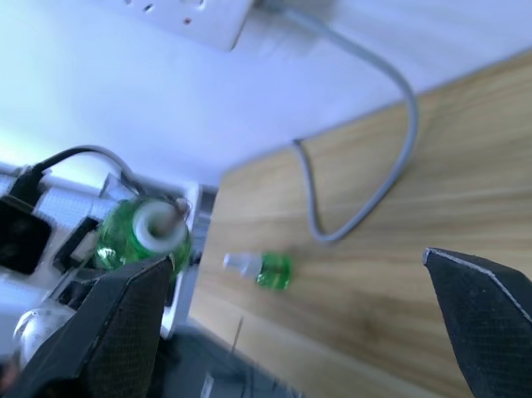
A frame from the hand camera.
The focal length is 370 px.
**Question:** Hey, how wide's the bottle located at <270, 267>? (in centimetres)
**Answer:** ~3.7 cm

